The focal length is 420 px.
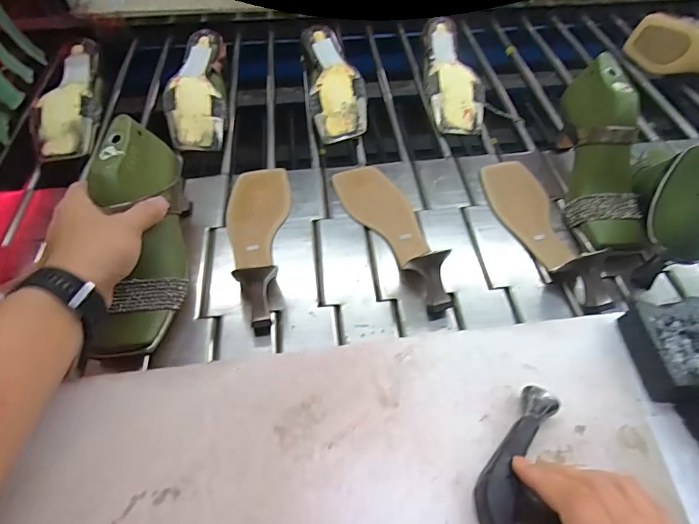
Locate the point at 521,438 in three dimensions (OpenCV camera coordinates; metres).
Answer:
(0.127, 0.131, 0.314)

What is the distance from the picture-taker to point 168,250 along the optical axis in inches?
17.77

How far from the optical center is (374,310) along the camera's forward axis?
45.9 centimetres

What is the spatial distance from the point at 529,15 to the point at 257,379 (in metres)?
0.93

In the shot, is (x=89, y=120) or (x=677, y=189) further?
(x=89, y=120)

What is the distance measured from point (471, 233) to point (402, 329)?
0.547ft

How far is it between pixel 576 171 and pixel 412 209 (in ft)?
0.67

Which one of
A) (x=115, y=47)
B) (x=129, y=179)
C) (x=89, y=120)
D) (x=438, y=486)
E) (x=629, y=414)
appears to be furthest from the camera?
(x=115, y=47)

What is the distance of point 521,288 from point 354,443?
261mm

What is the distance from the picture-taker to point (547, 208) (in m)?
0.54

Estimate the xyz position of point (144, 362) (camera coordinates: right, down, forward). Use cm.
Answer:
(-20.4, 10.0, 42.3)

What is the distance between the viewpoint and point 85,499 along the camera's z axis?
12.01 inches

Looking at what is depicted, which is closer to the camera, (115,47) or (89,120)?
(89,120)

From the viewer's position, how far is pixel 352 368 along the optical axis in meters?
0.36

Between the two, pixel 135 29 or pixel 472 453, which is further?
pixel 135 29

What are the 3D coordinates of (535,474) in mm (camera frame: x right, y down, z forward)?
(120, 137, 274)

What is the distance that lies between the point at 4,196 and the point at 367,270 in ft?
1.63

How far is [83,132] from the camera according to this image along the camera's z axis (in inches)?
23.05

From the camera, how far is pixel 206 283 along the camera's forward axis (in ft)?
1.58

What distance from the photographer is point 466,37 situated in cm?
83.2

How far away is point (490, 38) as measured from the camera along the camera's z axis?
83.1cm

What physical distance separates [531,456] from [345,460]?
0.14m

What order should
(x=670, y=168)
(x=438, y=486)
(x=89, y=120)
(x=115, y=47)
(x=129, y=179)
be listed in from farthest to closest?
(x=115, y=47), (x=89, y=120), (x=670, y=168), (x=129, y=179), (x=438, y=486)
